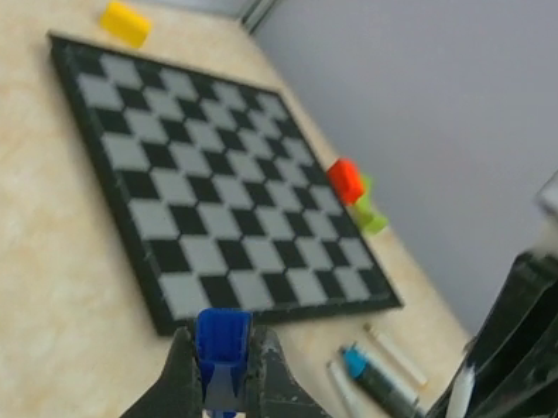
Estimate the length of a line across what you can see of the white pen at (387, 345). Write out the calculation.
Actual size ≈ 8.9 cm
Opposite edges: (365, 323), (427, 385)
Size in the image = √((427 - 365)² + (385 - 323)²) = 88 px
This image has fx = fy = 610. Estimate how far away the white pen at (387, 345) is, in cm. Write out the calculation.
Depth = focal length · actual size / size in the image = 610 · 8.9 / 88 = 61.7 cm
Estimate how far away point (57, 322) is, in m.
0.410
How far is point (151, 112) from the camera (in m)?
0.579
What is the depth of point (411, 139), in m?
0.811
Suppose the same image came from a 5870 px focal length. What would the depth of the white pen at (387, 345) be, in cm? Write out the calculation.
Depth = focal length · actual size / size in the image = 5870 · 8.9 / 88 = 593.7 cm
